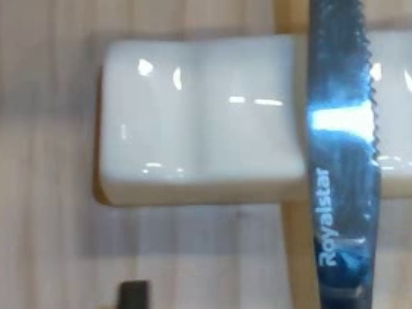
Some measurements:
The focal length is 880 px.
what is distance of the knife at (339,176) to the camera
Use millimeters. It's roughly 226 millimeters from the lens.
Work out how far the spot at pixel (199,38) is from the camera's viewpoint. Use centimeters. The depth is 25.8 centimeters.
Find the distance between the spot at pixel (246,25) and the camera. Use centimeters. I'd say 25.8 centimeters.
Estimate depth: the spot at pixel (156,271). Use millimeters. 242 millimeters or so.
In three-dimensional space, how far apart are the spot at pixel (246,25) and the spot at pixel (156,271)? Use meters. Estimated: 0.076 meters.
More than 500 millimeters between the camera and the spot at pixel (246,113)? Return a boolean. false
